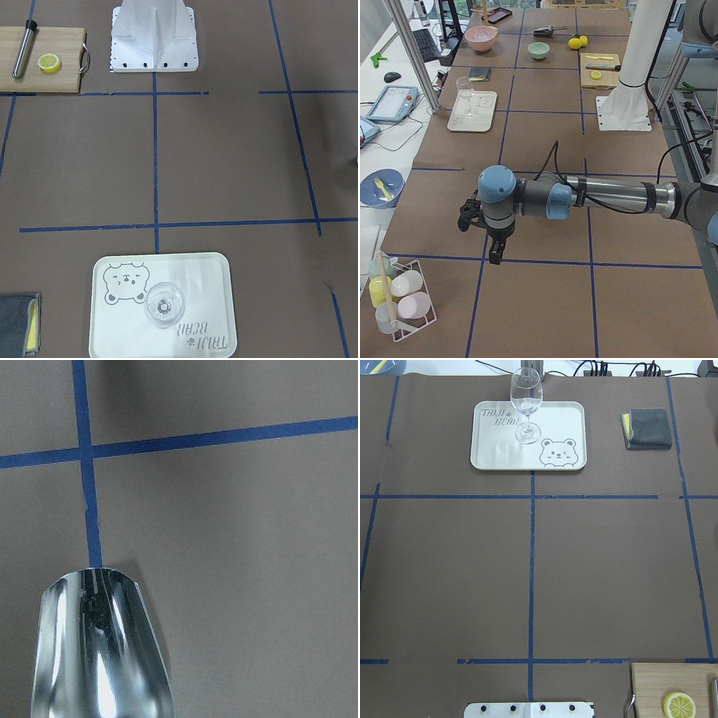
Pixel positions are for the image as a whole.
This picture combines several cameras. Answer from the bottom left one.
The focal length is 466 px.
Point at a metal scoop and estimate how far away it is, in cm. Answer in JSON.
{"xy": [102, 671], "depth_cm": 32.6}
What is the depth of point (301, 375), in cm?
35.7
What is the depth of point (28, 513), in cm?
36.6
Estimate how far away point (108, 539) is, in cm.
36.1
